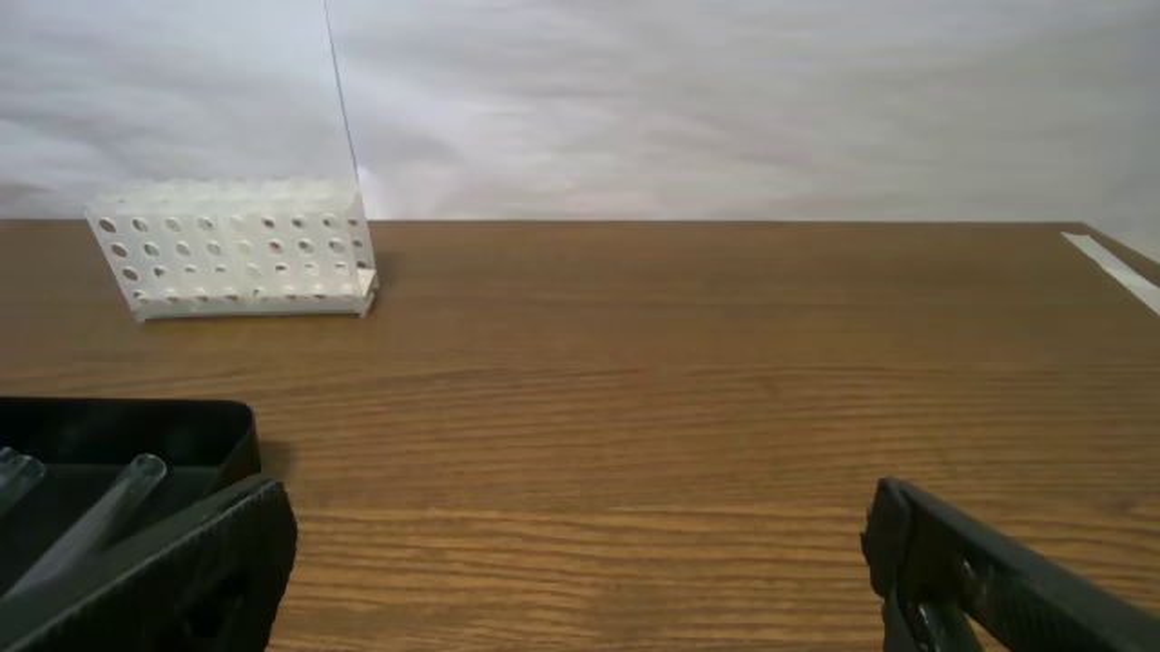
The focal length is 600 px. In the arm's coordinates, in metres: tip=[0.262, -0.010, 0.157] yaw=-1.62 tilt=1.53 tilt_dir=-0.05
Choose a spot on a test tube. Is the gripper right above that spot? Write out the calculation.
Test tube: pixel (91, 533)
Spot straight below the gripper: below the picture
Offset right in the picture ≈ -0.239 m
Offset up in the picture ≈ 0.125 m
Picture right, in the arm's axes = (cos(yaw), sin(yaw)) = (cos(-1.62), sin(-1.62)) = (-0.049, -0.999)
Picture up, in the arm's axes = (-sin(yaw), cos(yaw)) = (0.999, -0.049)
Move = offset right × picture right + offset up × picture up = -0.239 × (-0.049, -0.999) + 0.125 × (0.999, -0.049) = (0.137, 0.233) m
New position = tip + move = (0.262, -0.010) + (0.137, 0.233) = (0.399, 0.223) m
Length of the move = √(0.137² + 0.233²) = 0.270 m
Lined up (within 0.02 m)? 0.270 ≥ 0.02, so no
